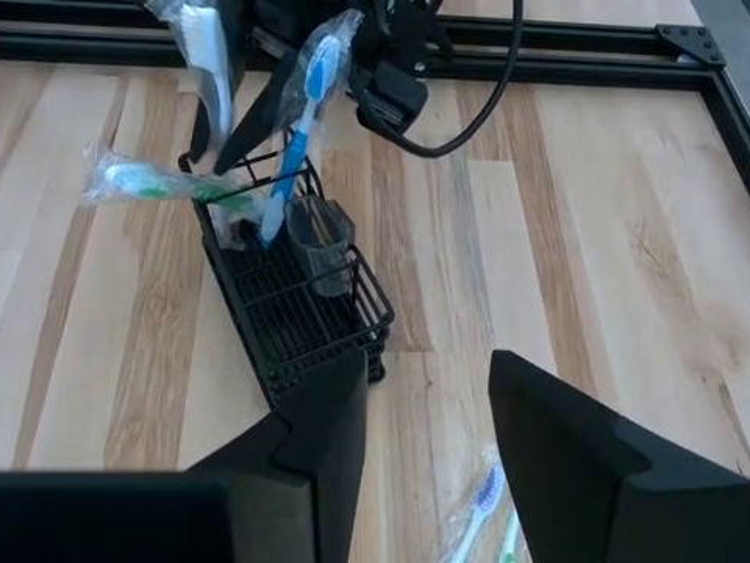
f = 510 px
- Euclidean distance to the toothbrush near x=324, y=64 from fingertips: 19.8 cm
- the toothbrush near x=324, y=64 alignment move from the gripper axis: left: 4.0 cm, up: 6.9 cm
